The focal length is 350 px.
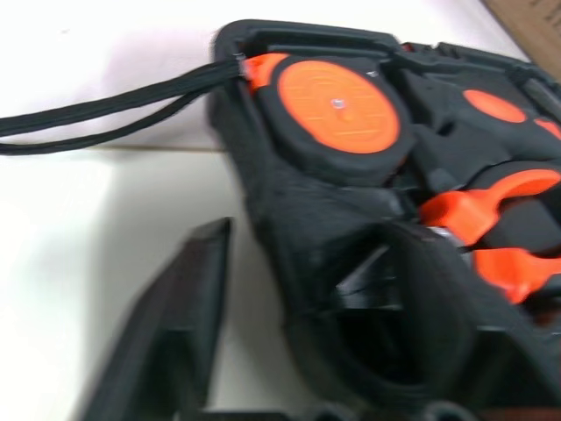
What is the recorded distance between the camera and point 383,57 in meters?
0.16

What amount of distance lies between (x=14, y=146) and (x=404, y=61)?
157 millimetres

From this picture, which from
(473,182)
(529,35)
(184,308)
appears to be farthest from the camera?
(529,35)

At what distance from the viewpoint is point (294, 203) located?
10.6cm

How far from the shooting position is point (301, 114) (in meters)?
0.12

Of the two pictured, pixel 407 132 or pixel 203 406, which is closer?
pixel 203 406

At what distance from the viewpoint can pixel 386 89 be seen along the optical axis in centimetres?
13.7

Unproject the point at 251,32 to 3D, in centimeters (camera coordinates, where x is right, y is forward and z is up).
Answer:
(-1.1, 13.2, 6.9)

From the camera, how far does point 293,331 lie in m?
0.09

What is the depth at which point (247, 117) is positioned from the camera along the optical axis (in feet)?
0.38

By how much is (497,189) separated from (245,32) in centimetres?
11.3

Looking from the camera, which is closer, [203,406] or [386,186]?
[203,406]

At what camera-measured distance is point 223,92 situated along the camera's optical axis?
120 mm

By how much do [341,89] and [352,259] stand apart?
64mm

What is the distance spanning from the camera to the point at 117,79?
0.13 meters

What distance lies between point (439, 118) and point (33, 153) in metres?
0.15

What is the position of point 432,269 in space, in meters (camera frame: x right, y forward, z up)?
(0.035, 0.079, -0.013)

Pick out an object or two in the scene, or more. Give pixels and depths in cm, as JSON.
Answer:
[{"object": "orange tape measure", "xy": [337, 104], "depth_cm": 12.2}]
